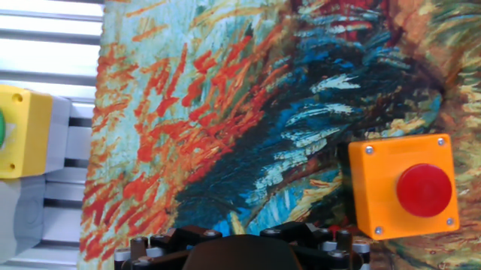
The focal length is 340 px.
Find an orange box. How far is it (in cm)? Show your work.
Location: (401, 166)
Edges: (398, 137), (410, 235)
Size in the image = sqrt((410 - 398)^2 + (235 - 137)^2) = 99 px
Actual size ≈ 7.8 cm
Distance = focal length * actual size / size in the image = 340 * 7.8 / 99 = 26.8 cm
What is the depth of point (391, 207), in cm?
26.8
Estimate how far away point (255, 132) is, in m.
0.331
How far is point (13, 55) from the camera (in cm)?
32.8
